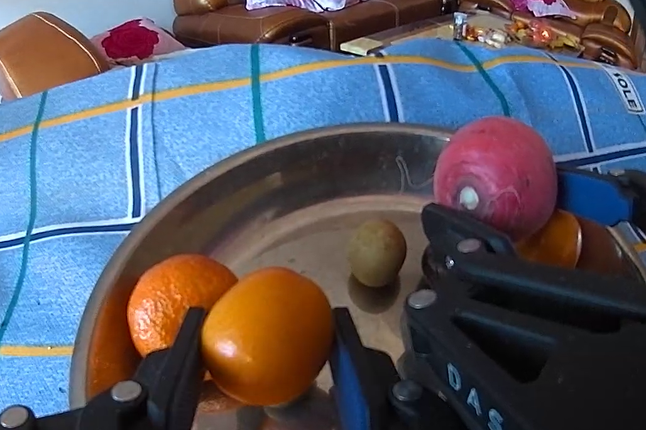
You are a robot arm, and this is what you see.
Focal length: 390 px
Question: Sweeping upward from the bottom border of the picture, would the orange at (266, 336) be reached before the pink round fruit at (497, 166)?
Options: yes | no
Answer: yes

Question: Starting at the orange at (266, 336) in the picture, which direction, left or right, leads horizontally to the pink round fruit at (497, 166)?
Options: left | right
Answer: right

Question: In the camera view, does sliding the pink round fruit at (497, 166) toward the orange at (266, 336) mean moving it right or left?
Options: right | left
Answer: left

